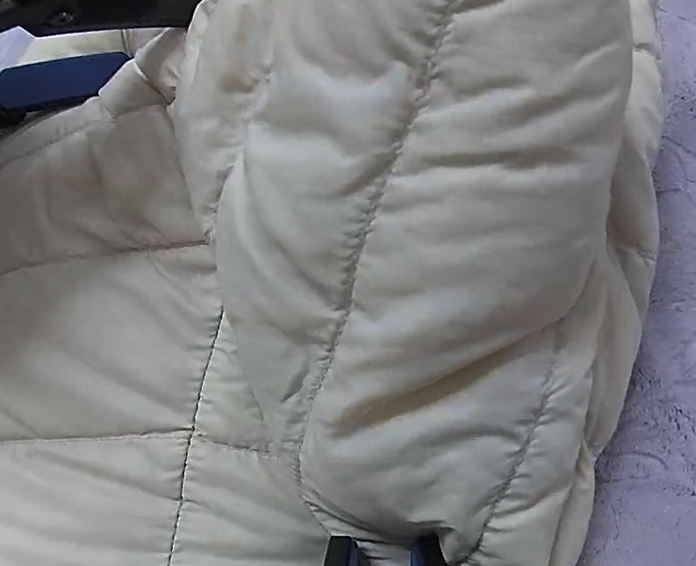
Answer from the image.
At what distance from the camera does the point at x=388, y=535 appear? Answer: 3.9 in.
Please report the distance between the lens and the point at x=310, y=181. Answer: 3.6 in.
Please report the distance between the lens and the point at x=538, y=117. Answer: 3.1 in.
